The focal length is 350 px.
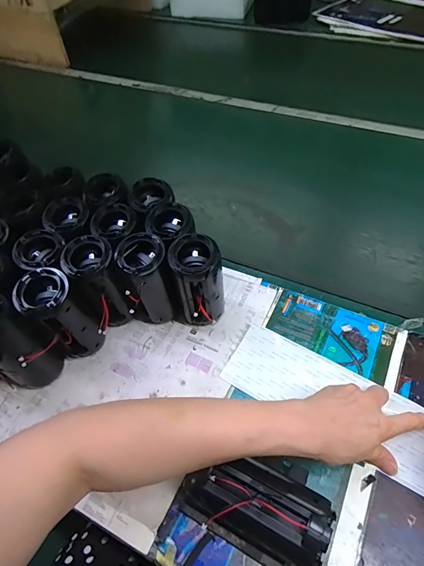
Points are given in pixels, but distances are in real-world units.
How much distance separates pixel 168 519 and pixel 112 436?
0.153 m

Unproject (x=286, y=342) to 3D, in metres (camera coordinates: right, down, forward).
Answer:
(0.104, 0.084, 0.475)

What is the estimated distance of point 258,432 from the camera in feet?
1.035

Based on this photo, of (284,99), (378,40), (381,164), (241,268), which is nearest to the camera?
(241,268)

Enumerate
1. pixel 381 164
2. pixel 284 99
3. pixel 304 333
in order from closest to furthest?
1. pixel 304 333
2. pixel 381 164
3. pixel 284 99

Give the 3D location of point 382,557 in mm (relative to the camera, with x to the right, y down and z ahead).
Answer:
(171, 275, 331)

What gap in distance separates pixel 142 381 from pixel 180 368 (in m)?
0.054

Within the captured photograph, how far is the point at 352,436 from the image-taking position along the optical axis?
1.103ft

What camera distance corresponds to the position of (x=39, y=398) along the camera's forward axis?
18.76 inches

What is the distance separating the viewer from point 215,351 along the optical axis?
48.9 centimetres

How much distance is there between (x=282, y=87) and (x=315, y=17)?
0.264 meters

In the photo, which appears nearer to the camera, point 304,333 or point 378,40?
point 304,333

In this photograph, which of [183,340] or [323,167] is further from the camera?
[323,167]

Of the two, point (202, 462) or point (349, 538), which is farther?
point (349, 538)

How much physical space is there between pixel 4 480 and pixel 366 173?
88.6 centimetres

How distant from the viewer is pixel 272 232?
655 millimetres

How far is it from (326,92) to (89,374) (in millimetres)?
1525

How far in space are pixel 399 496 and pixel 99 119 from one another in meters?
1.550

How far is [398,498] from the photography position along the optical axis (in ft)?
1.186

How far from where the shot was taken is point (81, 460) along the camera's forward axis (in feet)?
0.914

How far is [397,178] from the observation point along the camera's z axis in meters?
0.833

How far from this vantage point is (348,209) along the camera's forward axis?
2.878 ft

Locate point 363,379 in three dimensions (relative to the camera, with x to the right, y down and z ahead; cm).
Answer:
(19.5, 12.5, 43.7)
